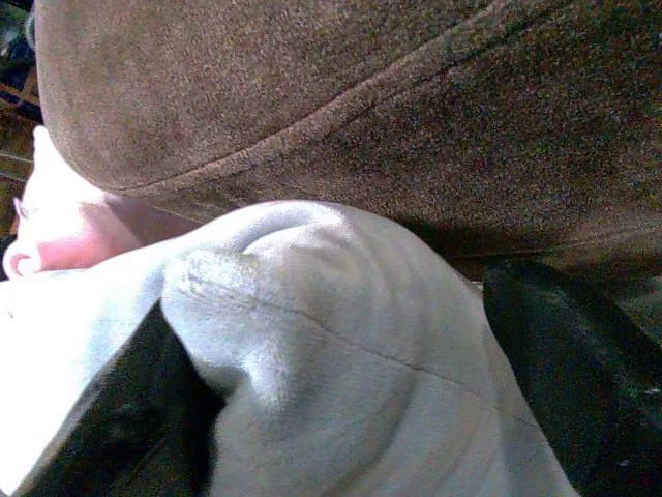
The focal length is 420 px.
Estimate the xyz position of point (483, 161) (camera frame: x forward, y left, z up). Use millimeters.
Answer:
(103, -38, 20)

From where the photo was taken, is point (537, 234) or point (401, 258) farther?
point (537, 234)

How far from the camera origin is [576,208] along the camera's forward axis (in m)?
0.117

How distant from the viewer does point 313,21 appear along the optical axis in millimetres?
86

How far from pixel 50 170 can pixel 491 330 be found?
378 millimetres

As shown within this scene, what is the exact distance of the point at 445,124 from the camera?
9.4 cm

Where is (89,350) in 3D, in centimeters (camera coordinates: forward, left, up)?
(9.8, 5.7, -2.6)

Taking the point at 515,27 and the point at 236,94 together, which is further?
the point at 236,94

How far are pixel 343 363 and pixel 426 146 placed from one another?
5.9 cm

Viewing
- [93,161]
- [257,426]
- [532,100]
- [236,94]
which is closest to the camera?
[257,426]

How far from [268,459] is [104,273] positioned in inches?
2.87

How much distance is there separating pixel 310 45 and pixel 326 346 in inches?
2.50

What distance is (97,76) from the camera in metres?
0.147

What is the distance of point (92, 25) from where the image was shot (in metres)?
0.140

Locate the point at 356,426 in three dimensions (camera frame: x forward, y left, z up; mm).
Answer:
(67, -4, -30)

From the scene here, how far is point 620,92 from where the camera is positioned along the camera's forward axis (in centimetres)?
8.2

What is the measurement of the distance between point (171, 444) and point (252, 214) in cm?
5.5

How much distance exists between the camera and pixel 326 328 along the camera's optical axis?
0.214ft

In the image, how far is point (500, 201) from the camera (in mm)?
117

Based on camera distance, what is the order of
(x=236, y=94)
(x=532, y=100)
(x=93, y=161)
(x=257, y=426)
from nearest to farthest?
(x=257, y=426), (x=532, y=100), (x=236, y=94), (x=93, y=161)

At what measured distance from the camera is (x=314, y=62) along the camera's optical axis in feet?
0.299

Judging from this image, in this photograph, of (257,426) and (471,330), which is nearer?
(257,426)
